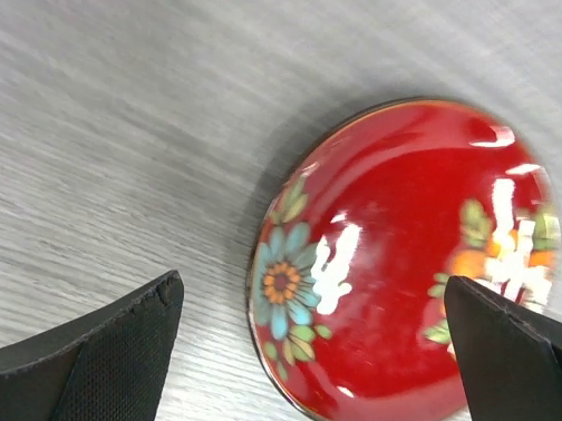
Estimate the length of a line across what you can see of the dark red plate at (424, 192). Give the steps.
True span ≈ 15.8 cm
Edges: (290, 400), (508, 128)
Span in pixels = √((508 - 290)² + (400 - 128)²) = 349 px
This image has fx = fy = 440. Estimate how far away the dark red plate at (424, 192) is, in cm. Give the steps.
Distance = focal length · true span / span in pixels = 440 · 15.8 / 349 = 19.9 cm
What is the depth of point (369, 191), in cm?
19.2
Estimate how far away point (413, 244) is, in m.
0.206
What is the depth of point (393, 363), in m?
0.214
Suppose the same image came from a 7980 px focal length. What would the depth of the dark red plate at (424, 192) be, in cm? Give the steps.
Distance = focal length · true span / span in pixels = 7980 · 15.8 / 349 = 361.3 cm
